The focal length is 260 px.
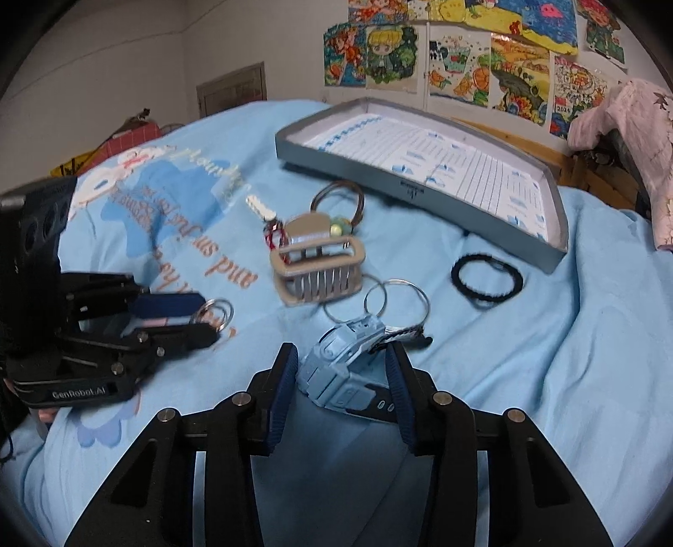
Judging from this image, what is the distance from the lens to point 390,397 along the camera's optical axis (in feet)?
0.331

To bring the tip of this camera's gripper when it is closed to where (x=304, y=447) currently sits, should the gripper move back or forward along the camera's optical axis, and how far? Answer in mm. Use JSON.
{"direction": "back", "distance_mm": 33}

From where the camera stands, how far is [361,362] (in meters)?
0.112

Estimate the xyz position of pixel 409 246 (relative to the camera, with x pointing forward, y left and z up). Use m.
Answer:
(0.205, -0.057, 0.031)

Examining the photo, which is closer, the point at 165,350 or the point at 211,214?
the point at 165,350

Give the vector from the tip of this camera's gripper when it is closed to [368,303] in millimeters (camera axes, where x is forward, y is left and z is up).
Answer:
(36, -18, 24)

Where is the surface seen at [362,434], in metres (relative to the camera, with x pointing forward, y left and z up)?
(0.103, -0.011, -0.068)

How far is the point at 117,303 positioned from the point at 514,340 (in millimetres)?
268

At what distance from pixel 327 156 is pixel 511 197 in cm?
23.2

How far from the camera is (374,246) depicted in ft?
0.675

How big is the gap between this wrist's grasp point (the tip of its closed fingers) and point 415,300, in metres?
0.065

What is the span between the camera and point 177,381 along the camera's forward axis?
0.111 metres

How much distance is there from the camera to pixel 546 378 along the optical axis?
101mm

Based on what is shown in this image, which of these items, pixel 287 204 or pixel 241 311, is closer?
pixel 241 311

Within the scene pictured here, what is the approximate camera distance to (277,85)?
119.5 centimetres

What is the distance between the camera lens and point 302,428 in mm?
102

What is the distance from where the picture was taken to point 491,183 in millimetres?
275

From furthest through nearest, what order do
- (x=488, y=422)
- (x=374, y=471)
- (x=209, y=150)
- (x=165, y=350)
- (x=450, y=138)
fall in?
1. (x=450, y=138)
2. (x=209, y=150)
3. (x=165, y=350)
4. (x=374, y=471)
5. (x=488, y=422)

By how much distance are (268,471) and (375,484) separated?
0.046m

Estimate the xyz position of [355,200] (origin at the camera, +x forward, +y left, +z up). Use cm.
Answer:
(25.7, -1.7, 8.6)

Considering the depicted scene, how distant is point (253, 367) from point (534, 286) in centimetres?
19.9

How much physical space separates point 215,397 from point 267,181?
0.253m

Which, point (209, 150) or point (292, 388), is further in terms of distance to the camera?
point (209, 150)

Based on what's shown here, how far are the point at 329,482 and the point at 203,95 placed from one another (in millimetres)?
2518

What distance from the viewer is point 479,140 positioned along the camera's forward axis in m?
0.331

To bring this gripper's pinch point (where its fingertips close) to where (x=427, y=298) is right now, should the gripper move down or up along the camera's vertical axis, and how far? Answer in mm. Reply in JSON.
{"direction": "up", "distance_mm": 27}

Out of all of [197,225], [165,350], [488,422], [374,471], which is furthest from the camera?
[197,225]
